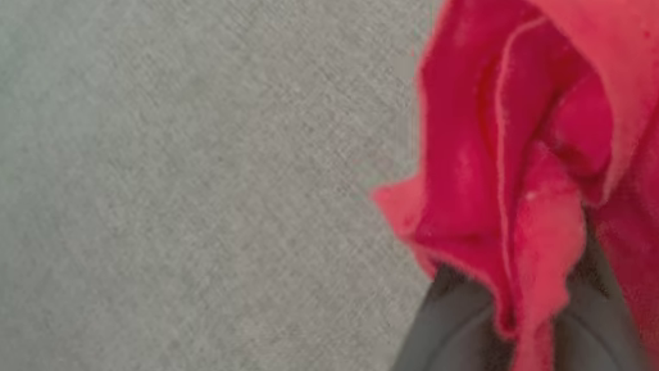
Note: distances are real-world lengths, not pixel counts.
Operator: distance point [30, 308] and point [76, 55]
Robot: 84 millimetres
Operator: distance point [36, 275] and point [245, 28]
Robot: 100 millimetres
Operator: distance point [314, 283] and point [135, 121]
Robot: 89 millimetres
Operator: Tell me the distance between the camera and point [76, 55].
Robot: 249 millimetres
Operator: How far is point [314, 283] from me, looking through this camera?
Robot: 170 millimetres
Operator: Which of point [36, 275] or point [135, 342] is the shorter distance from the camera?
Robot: point [135, 342]
